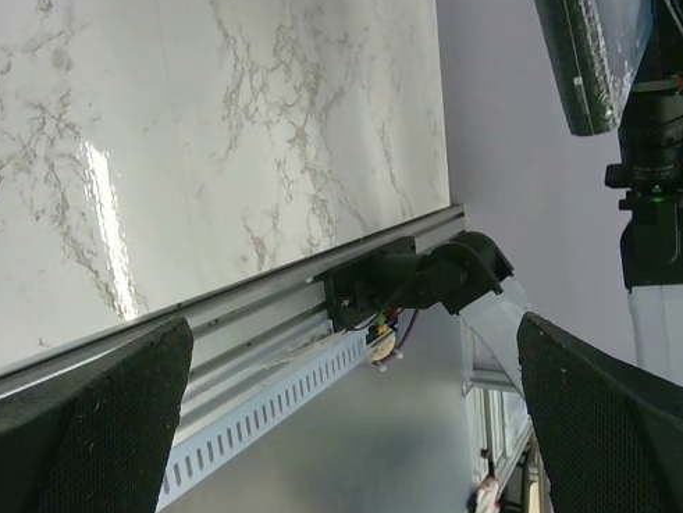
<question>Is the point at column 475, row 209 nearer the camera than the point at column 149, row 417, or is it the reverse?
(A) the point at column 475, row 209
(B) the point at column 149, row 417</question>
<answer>(B)</answer>
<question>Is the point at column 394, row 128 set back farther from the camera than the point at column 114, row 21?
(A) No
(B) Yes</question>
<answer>(B)</answer>
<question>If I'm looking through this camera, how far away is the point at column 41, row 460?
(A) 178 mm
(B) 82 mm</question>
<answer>(B)</answer>
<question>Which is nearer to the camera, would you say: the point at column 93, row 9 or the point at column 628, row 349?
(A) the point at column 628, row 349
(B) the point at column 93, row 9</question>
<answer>(B)</answer>
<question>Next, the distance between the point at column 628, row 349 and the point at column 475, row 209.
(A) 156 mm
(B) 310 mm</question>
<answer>(B)</answer>
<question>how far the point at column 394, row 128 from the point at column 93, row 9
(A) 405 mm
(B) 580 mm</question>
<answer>(A)</answer>
